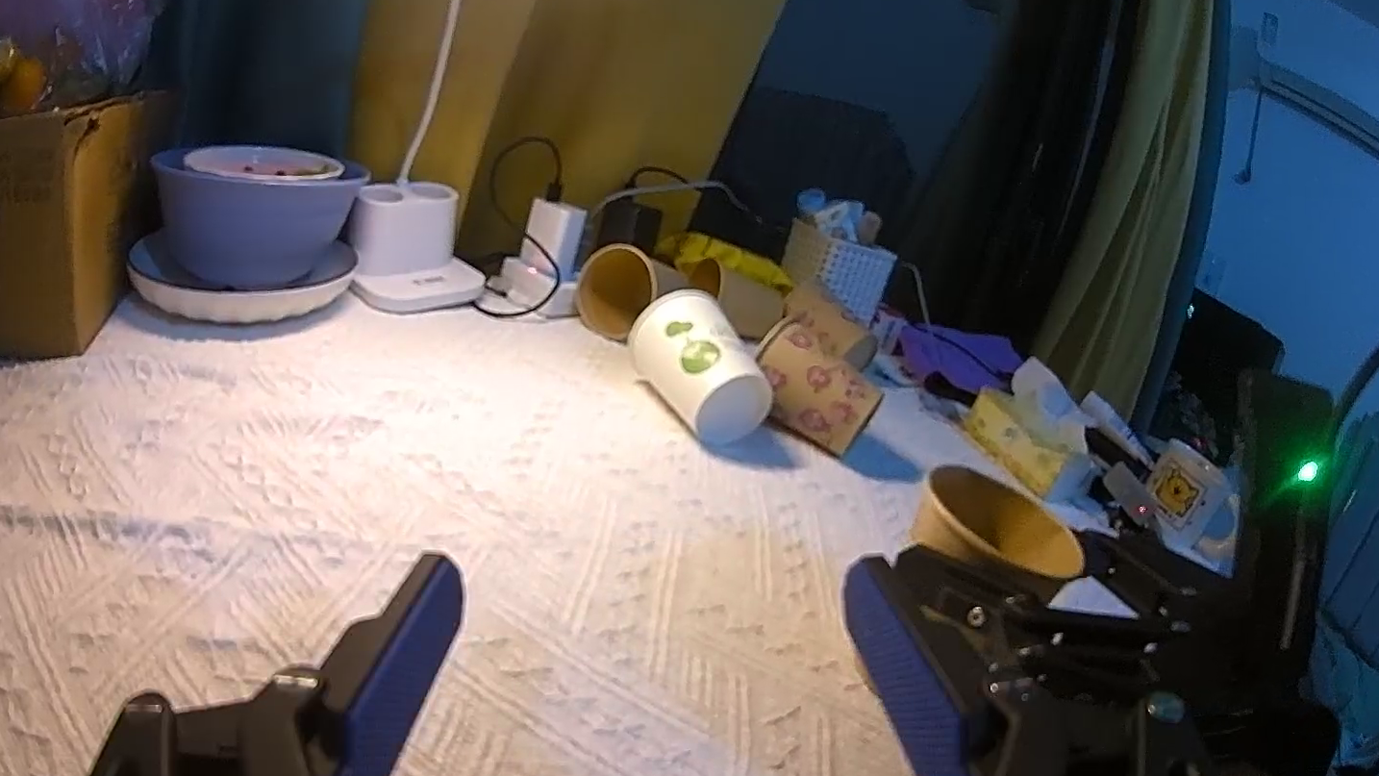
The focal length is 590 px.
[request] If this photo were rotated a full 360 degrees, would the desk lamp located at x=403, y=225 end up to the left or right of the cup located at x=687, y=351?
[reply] Left.
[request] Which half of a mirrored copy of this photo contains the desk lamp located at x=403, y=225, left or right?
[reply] Right.
